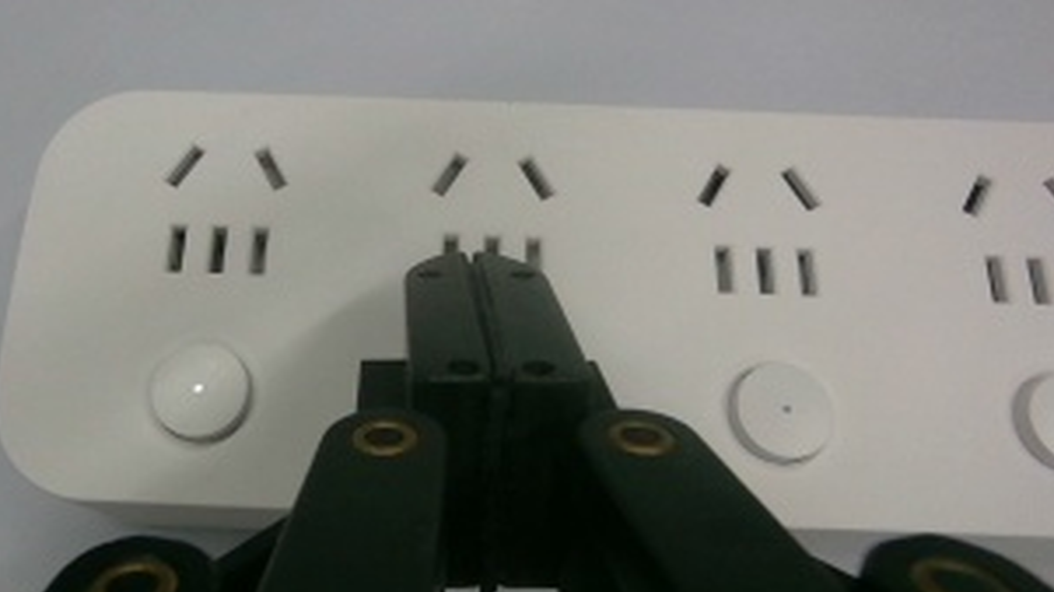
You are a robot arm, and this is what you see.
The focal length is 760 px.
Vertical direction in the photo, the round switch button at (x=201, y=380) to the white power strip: up.
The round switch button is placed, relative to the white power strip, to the left in this shot.
